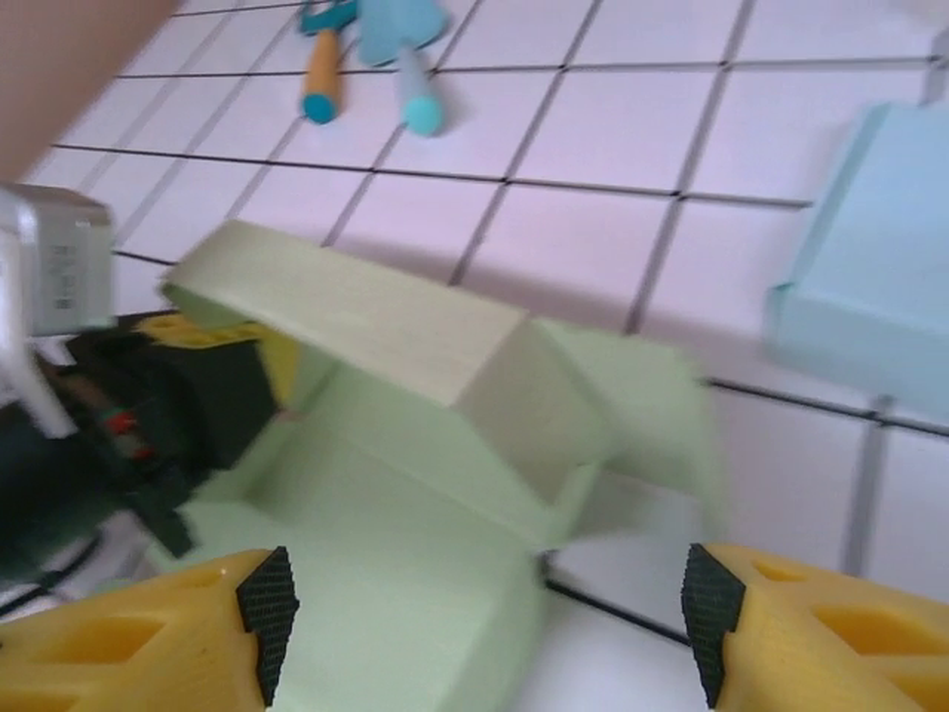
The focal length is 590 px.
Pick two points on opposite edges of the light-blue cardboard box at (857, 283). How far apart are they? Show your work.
Real span ≈ 10.3 cm
Opposite edges: (857, 129), (857, 386)
Apparent span = 386 - 129 = 257 px
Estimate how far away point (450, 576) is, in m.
0.24
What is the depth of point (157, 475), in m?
0.20
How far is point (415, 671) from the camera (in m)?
0.22
